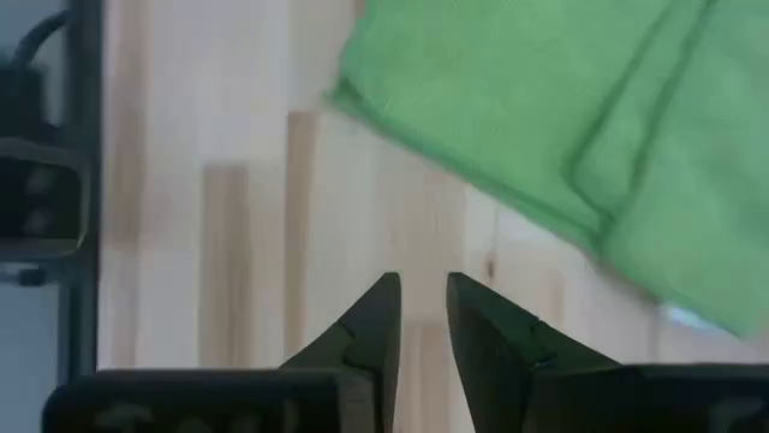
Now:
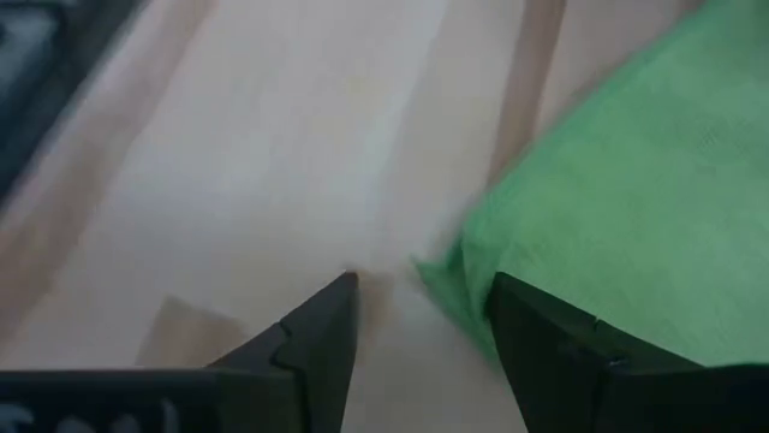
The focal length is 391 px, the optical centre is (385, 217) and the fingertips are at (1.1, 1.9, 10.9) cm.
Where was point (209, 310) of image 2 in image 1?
[230, 161]
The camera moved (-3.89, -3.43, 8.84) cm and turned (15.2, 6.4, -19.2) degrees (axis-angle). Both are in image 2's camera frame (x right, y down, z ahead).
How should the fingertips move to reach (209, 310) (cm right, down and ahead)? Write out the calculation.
Match in image 1: (230, 161)
Lens distortion: small
With the camera's turn undone = (230, 161) rotated by (-15.2, -6.4, 19.2) degrees = (192, 206)
Shift in y = 206 - 310 = -104 px
Pixels from centre = 206 - 217 = -11 px
Depth = (focal length * move down - pixels from centre * move ahead) / shift = (391 * (-3.43) - (-11) * 8.84) / (-104) = (-1341.13 - (-97.24)) / (-104) = -1243.89 / (-104) = 12.0 cm
Right of the camera = (x - centre x) * depth / focal length = (209 - 385) * 12.0 / 391 = -5.4 cm
Down from the camera = (y - centre y) * depth / focal length = (310 - 217) * 12.0 / 391 = 2.9 cm
Offset = (right, down, depth) - fingertips = (-5.4, 2.9, 12.0) - (1.1, 1.9, 10.9) = (-6.5, 1.0, 1.1) cm
If I closed now, would that point be between the fingertips? no
